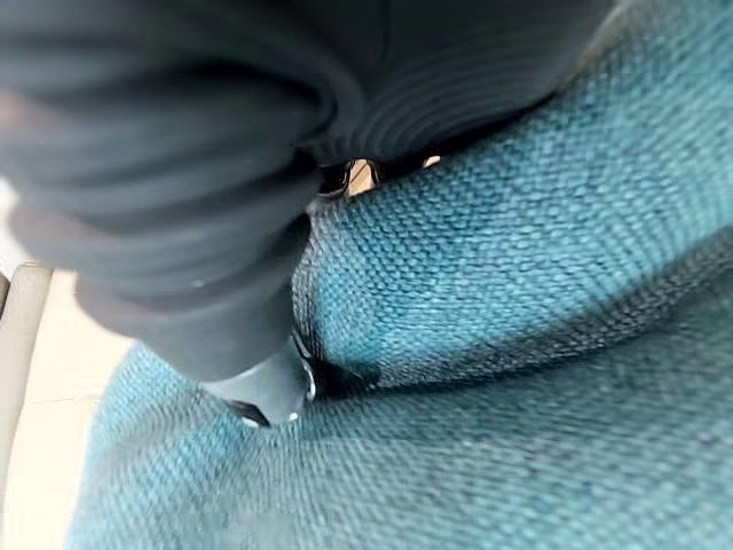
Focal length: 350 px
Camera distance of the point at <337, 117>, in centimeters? Roughly 6cm.
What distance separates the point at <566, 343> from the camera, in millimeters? Roughly 76mm.
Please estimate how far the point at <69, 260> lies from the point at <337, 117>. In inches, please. Roughly 2in.
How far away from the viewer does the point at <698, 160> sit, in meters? Roughly 0.07m.
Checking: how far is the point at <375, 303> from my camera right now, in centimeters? Roughly 8cm.
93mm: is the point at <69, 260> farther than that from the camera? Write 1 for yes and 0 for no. 0
